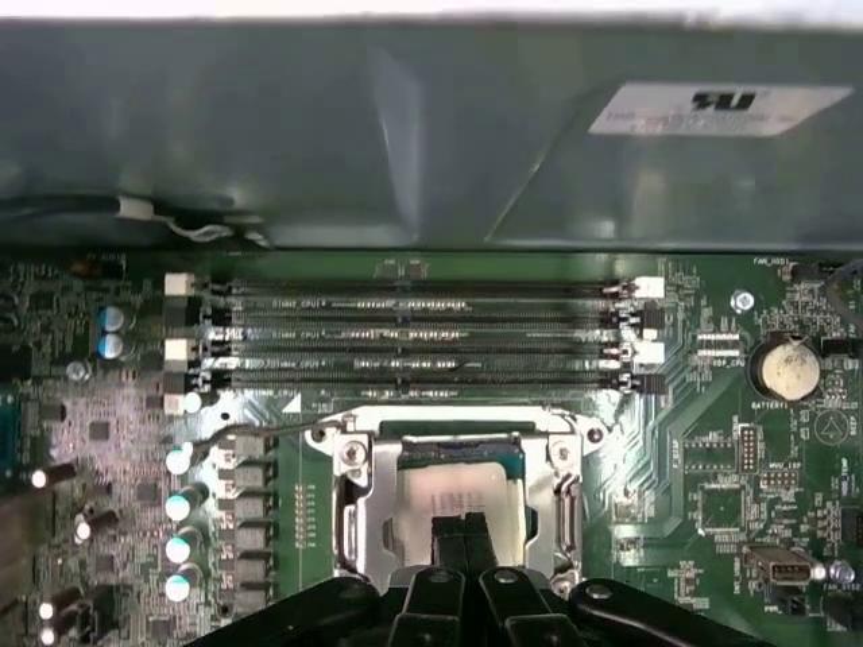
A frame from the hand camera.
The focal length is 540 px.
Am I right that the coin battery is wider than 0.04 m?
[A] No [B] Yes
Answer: [A]
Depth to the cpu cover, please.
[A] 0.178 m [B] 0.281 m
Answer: [A]
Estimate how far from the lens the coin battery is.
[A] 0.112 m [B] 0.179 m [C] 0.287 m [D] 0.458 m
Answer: [B]
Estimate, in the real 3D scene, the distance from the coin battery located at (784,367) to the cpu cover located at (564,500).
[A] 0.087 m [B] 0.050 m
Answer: [A]
